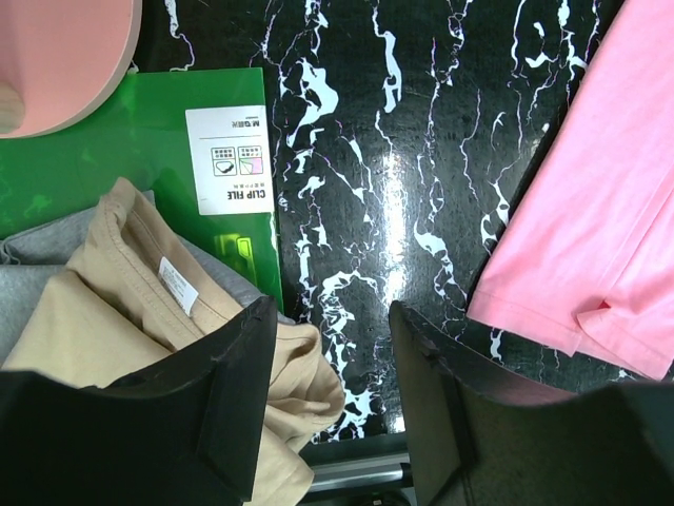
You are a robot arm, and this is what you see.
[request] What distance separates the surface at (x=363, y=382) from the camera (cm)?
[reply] 35.1 centimeters
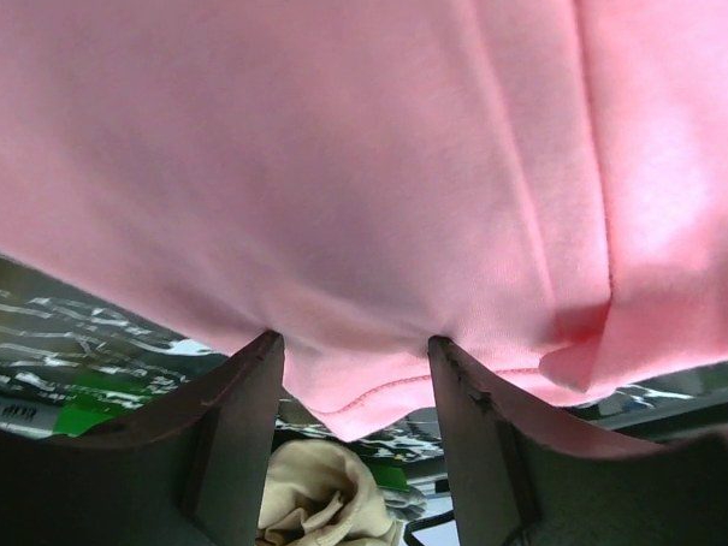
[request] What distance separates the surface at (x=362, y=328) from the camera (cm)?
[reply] 13.7 centimeters
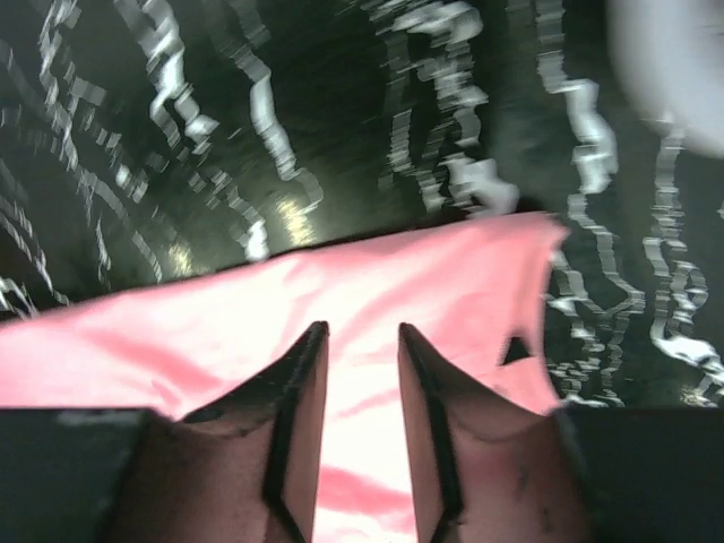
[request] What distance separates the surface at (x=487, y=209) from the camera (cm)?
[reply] 22.2 centimeters
